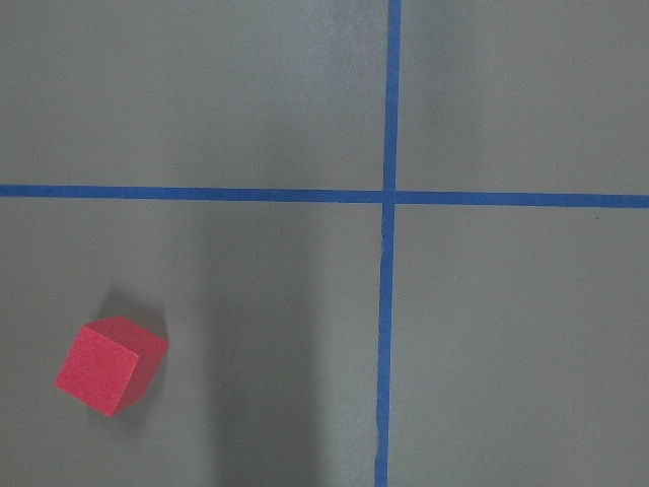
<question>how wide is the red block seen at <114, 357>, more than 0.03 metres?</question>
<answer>Yes</answer>
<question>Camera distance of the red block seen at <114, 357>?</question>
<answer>The red block seen at <114, 357> appears at a camera distance of 13.3 inches.</answer>
